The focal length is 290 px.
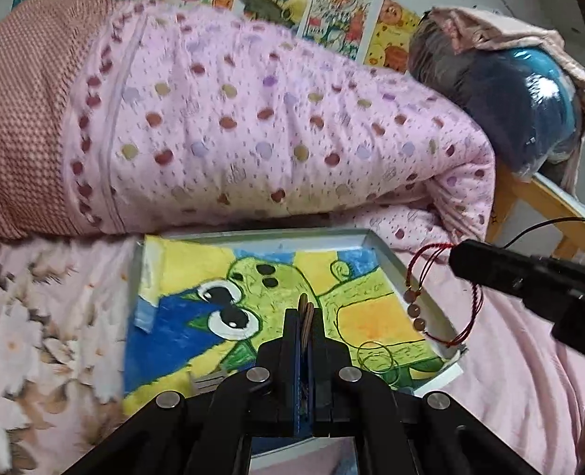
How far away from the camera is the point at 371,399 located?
0.213 ft

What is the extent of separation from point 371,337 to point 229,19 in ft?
1.610

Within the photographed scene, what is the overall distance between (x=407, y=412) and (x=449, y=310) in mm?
383

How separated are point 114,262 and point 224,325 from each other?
0.162 metres

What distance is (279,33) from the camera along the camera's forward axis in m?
0.377

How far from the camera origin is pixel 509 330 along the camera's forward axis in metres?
0.352

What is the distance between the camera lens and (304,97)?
32.2cm

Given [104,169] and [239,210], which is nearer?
[104,169]

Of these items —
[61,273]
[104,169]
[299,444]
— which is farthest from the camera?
[61,273]

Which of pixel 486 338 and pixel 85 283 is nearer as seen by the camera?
pixel 85 283

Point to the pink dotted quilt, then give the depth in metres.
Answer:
[279,134], 0.306 metres

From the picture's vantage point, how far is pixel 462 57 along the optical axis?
0.471m

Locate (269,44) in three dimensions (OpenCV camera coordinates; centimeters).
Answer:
(-3.4, -27.4, 34.3)

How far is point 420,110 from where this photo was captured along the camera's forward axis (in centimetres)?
36.1

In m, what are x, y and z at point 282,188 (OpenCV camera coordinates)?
(-0.012, -0.056, 0.326)

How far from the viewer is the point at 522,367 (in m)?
0.291

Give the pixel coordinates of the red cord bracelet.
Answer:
(447, 298)

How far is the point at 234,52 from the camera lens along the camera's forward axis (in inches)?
12.26

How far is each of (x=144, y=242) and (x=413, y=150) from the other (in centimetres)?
34.9
